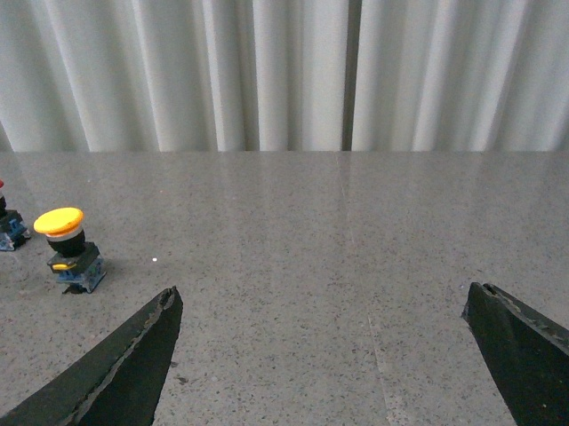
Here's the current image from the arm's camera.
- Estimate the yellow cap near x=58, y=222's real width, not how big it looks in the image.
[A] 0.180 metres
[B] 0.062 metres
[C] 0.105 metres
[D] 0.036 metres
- [D] 0.036 metres
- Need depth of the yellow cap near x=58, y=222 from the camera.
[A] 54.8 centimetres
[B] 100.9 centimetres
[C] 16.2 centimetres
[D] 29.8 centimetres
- [D] 29.8 centimetres
